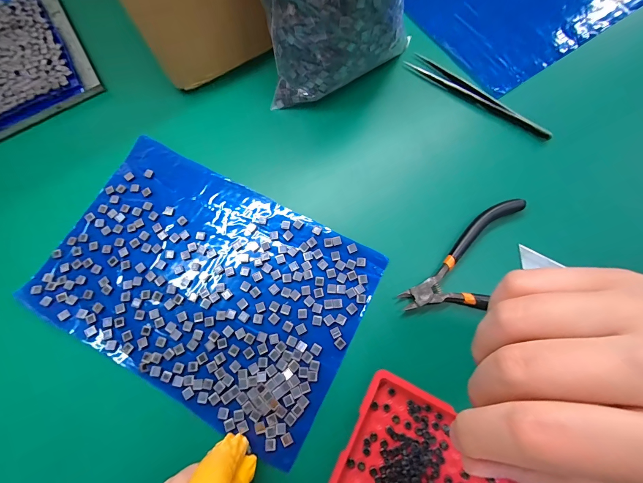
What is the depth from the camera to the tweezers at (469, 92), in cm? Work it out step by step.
Edge pixels: (407, 62), (547, 140)
True size parallel to the image plane ~ 13.6 cm
Apparent size = sqrt((547 - 407)**2 + (140 - 62)**2) = 160 px
Focal length ~ 310 px
Distance = focal length * true size / apparent size = 310 * 13.6 / 160 = 26.4 cm
